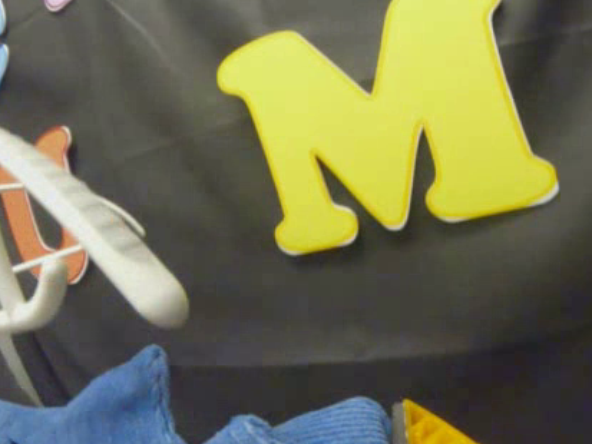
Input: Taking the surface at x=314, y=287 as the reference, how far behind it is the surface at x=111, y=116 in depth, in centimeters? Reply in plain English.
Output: Approximately 9.4 cm.
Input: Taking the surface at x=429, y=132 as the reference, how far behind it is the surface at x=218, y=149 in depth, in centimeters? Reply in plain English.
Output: Approximately 12.3 cm.
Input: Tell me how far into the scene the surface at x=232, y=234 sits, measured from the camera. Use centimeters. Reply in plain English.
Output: I'd estimate 60.4 cm.
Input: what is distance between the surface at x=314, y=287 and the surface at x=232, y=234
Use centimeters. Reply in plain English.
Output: Estimated: 13.4 cm.
